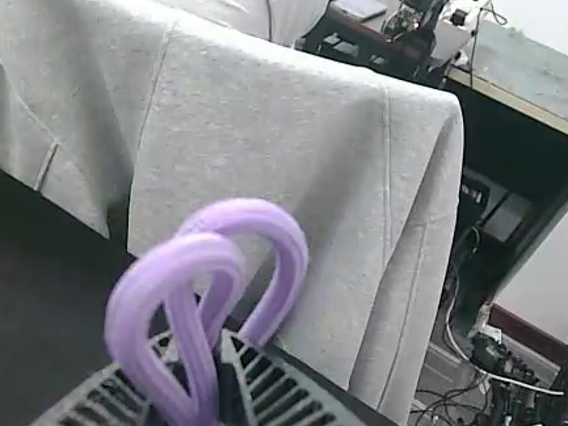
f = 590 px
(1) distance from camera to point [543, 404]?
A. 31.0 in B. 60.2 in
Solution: B.
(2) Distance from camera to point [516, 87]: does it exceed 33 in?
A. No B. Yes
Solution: B.
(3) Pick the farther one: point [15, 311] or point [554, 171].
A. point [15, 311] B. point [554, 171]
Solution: B.
